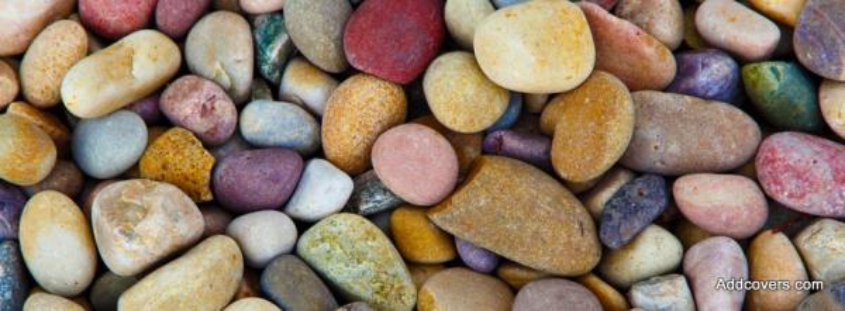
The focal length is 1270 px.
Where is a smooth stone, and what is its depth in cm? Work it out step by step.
Position in the image: (521, 217)
Endpoints: (455, 192), (600, 251)
Size in pixels = sqrt((600 - 455)**2 + (251 - 192)**2) = 157 px
Actual size ~ 4.7 cm
Depth = focal length * actual size / size in pixels = 1270 * 4.7 / 157 = 38.0 cm
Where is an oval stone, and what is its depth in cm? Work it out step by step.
Position in the image: (687, 135)
Endpoints: (634, 132), (759, 138)
Size in pixels = sqrt((759 - 634)**2 + (138 - 132)**2) = 125 px
Actual size ~ 3.9 cm
Depth = focal length * actual size / size in pixels = 1270 * 3.9 / 125 = 39.6 cm
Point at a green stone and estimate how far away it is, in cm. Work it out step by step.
Position in the image: (783, 94)
Endpoints: (745, 65), (821, 128)
Size in pixels = sqrt((821 - 745)**2 + (128 - 65)**2) = 99 px
Actual size ~ 3.1 cm
Depth = focal length * actual size / size in pixels = 1270 * 3.1 / 99 = 39.8 cm
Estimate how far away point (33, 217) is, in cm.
37.3
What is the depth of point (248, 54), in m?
0.409
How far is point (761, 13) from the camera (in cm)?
41.3
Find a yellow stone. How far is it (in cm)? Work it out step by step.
Position in the image: (179, 163)
Endpoints: (151, 144), (210, 185)
Size in pixels = sqrt((210 - 151)**2 + (185 - 144)**2) = 72 px
Actual size ~ 2.2 cm
Depth = focal length * actual size / size in pixels = 1270 * 2.2 / 72 = 38.8 cm
